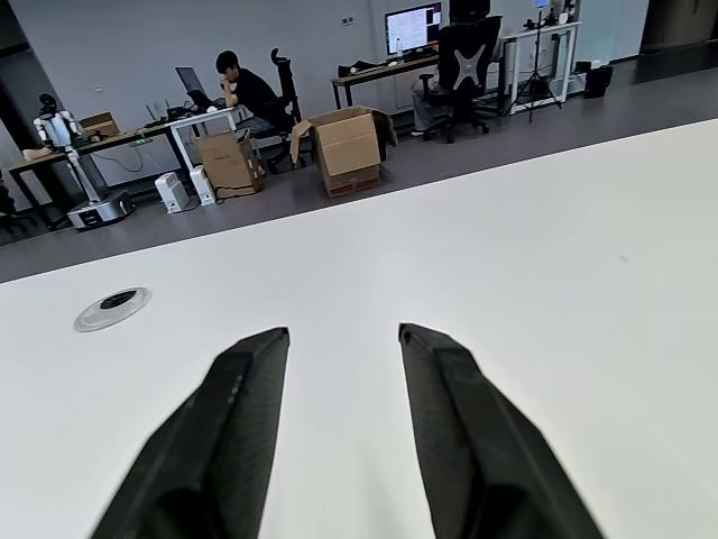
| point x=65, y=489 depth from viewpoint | 7.5 in |
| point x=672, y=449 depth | 5.6 in |
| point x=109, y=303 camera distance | 14.3 in |
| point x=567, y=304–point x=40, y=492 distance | 13.6 in |
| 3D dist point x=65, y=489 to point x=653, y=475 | 11.6 in |
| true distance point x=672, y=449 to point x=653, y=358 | 2.3 in |
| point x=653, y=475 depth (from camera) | 5.4 in |
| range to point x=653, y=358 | 7.2 in |
